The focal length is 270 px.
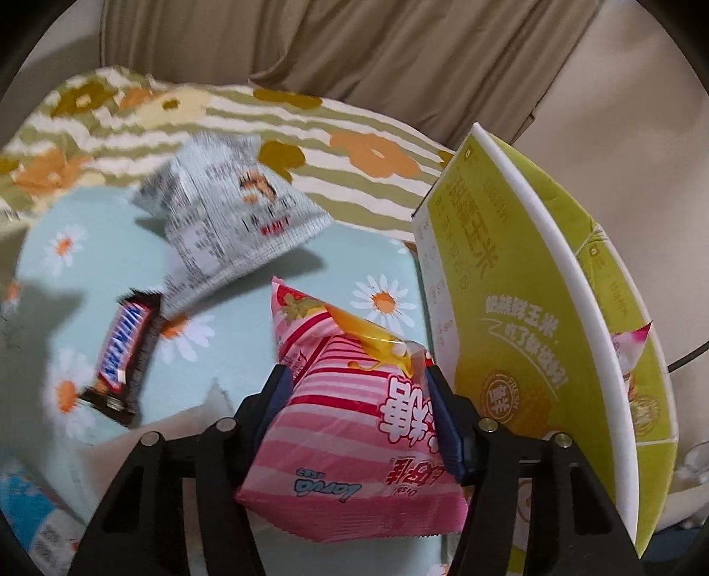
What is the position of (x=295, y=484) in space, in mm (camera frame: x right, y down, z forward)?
(-16, 50, 62)

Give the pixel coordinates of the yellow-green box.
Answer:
[523, 319]

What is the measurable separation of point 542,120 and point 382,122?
0.815 m

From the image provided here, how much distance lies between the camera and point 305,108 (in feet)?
2.654

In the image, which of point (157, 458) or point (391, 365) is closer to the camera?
point (157, 458)

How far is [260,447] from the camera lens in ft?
0.227

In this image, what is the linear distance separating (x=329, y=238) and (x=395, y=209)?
18.33 inches

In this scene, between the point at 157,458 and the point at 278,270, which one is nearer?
the point at 157,458

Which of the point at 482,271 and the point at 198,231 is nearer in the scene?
the point at 198,231

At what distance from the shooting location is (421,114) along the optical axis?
42.79 inches

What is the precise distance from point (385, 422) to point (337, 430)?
16mm

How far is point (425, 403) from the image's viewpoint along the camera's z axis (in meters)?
0.093

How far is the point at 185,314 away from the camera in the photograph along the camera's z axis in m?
0.158

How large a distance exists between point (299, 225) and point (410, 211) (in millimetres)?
573

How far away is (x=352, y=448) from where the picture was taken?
0.241ft

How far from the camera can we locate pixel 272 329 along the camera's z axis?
7.02 inches

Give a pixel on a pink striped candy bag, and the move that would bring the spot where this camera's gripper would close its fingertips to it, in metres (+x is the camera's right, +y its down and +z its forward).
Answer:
[354, 425], offset (-0.001, 0.001, -0.051)

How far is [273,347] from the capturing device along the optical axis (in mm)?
172

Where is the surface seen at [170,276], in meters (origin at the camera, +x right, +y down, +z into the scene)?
(-0.110, -0.016, 0.135)
